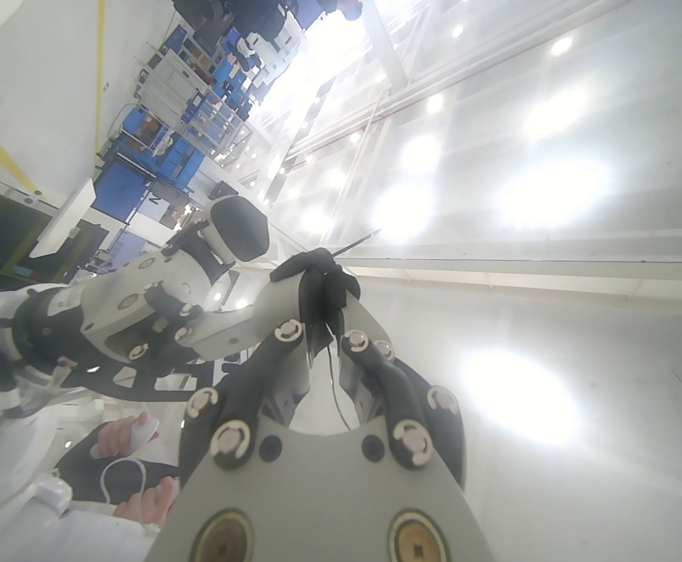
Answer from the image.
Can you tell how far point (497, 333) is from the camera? 19.7 ft
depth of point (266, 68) 12.5 ft
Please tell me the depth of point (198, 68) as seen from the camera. 16.4 ft
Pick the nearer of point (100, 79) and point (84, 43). point (84, 43)
